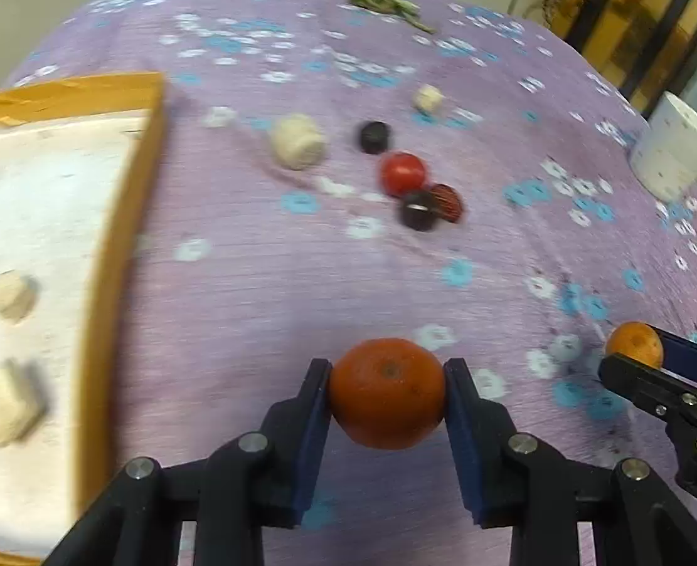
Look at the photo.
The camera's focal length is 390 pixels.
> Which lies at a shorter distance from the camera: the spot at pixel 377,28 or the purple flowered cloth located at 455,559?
the purple flowered cloth located at 455,559
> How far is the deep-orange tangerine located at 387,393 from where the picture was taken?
about 10 cm
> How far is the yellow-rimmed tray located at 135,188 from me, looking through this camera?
about 19 cm
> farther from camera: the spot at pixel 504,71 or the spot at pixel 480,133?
the spot at pixel 504,71
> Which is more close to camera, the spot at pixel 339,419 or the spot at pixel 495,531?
the spot at pixel 339,419
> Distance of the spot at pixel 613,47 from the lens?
about 94 cm
